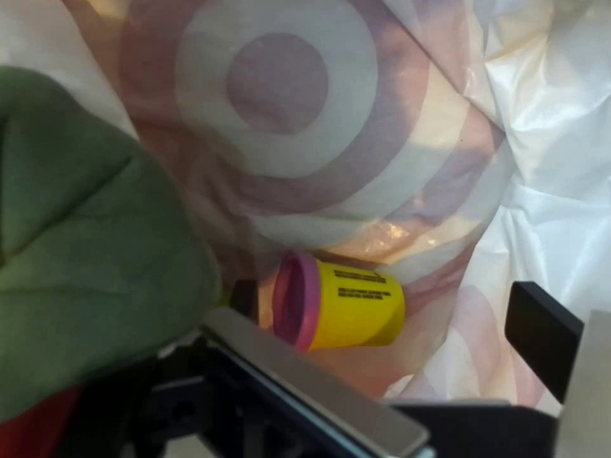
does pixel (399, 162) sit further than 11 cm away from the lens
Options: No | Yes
Yes
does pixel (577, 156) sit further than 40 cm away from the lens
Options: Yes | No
No
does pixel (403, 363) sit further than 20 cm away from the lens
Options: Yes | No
Yes
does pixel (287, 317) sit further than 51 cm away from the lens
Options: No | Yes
No
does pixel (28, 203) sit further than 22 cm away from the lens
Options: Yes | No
No
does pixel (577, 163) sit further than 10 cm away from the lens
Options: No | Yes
Yes
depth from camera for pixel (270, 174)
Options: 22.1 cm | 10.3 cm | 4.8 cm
22.1 cm
